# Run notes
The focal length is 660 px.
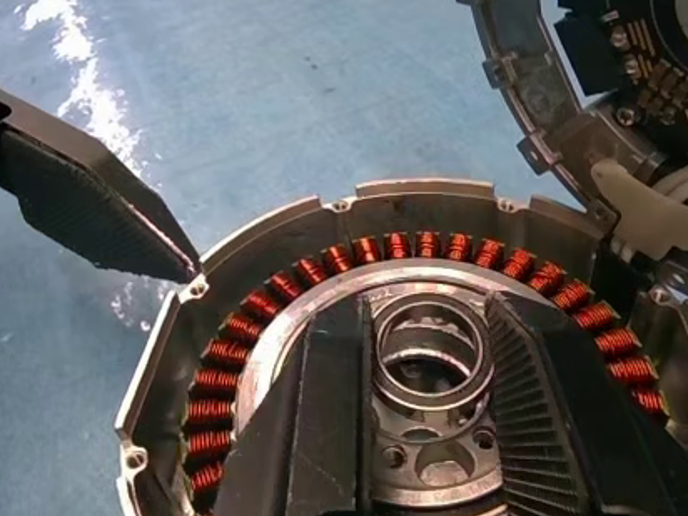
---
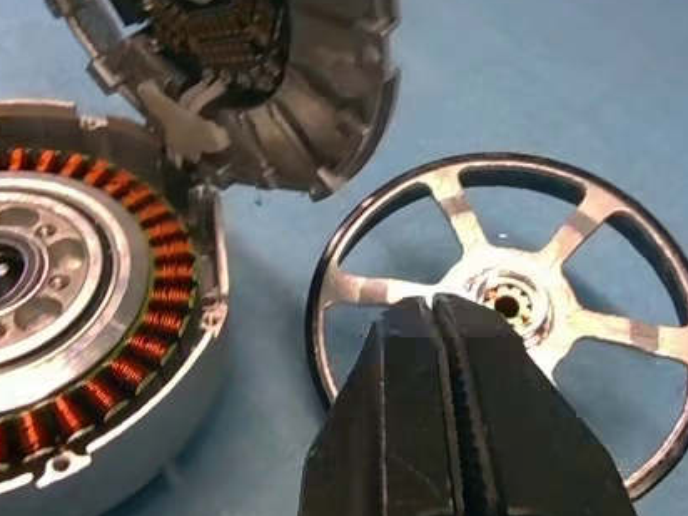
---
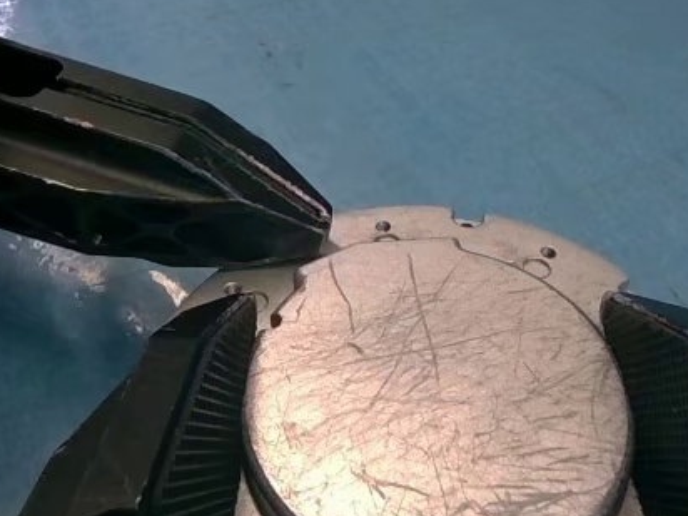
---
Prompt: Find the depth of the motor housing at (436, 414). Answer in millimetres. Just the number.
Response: 90

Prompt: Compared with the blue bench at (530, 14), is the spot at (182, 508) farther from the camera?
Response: no

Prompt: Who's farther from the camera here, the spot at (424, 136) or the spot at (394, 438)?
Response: spot at (424, 136)

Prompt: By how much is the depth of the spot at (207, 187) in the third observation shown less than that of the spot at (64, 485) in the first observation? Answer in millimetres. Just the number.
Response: 37

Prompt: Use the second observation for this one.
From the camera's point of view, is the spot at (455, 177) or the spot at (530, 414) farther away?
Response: spot at (455, 177)

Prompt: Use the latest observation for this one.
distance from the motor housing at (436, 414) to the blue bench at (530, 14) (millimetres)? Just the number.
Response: 211

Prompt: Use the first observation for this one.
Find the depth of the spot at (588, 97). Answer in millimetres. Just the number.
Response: 114

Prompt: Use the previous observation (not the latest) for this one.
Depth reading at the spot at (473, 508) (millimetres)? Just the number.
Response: 64

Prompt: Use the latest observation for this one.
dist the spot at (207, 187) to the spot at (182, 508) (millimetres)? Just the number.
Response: 52

